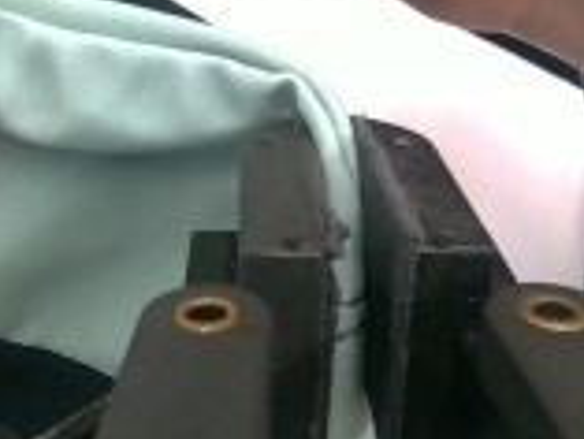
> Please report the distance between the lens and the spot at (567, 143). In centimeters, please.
About 34.2 cm
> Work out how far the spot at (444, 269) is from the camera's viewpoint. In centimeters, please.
About 7.7 cm
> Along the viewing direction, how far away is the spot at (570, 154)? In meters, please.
About 0.338 m
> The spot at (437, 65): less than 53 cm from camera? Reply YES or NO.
YES
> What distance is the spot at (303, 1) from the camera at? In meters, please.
About 0.333 m
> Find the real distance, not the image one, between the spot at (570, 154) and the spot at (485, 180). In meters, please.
About 0.053 m
